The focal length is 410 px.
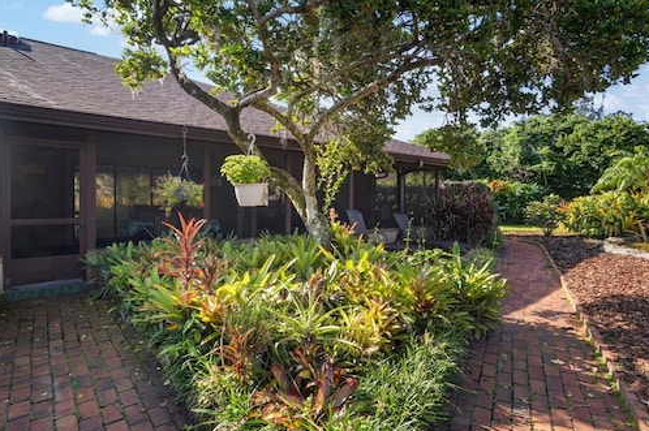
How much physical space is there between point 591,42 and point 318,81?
323 cm

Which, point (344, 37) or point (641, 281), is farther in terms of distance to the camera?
point (641, 281)

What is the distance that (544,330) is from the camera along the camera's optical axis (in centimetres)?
470

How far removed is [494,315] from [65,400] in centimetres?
390

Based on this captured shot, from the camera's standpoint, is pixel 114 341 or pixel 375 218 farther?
pixel 375 218

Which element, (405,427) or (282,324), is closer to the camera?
(405,427)

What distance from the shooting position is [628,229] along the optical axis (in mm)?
10558

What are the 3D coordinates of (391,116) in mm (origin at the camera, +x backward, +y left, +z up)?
(-6631, -1103, 1616)

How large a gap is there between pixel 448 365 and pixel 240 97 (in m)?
4.37

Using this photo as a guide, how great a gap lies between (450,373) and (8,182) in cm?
620

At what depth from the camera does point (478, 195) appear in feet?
33.7

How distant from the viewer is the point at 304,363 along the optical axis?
9.24 feet

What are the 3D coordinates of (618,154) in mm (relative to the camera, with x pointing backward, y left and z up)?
(-15184, -11351, 2361)

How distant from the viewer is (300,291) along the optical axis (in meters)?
3.73

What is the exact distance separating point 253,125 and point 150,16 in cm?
401

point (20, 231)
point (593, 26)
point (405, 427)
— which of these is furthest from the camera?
point (20, 231)

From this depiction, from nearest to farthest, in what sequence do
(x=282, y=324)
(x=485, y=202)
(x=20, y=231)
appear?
(x=282, y=324) < (x=20, y=231) < (x=485, y=202)

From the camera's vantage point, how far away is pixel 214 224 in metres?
8.43

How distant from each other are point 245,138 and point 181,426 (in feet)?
12.0

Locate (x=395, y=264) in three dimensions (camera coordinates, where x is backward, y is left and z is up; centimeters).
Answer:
(-487, -85, -59)

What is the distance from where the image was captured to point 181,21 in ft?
19.2

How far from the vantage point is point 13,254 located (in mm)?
6913

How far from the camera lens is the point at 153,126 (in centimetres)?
672
